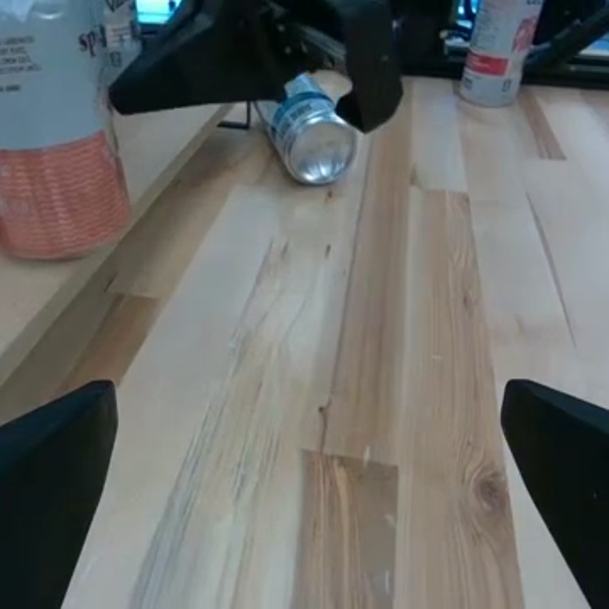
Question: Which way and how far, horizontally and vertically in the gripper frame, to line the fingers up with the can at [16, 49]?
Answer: The alignment correction needed for the can at [16, 49] in the gripper's frame is 9.8cm to the left and 7.7cm up.

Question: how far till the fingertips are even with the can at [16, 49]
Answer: About 11.7cm along the axis.

